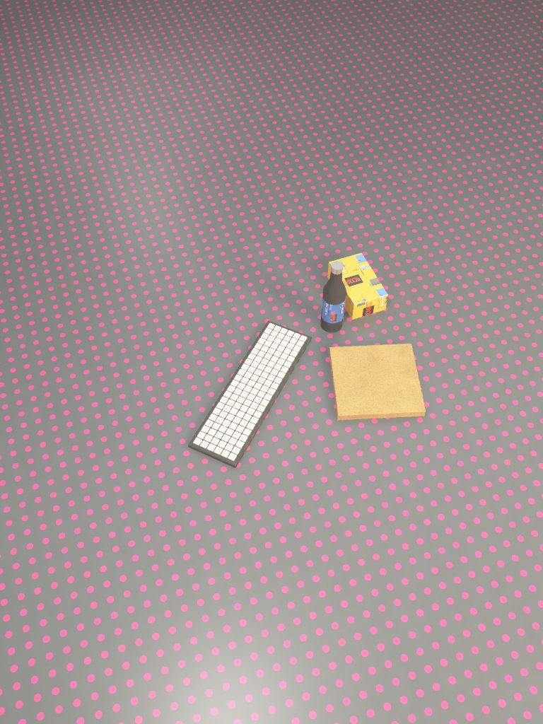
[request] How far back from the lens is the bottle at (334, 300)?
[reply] About 1.91m.
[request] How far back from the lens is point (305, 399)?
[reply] About 1.89m.
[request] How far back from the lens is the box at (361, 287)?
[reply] About 2.03m.
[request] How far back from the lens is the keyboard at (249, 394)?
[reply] About 1.88m.
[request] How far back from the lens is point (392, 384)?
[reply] About 1.89m.
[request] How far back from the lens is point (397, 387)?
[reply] About 1.88m.
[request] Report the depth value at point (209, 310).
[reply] About 2.06m.
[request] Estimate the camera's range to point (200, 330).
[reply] About 2.02m.
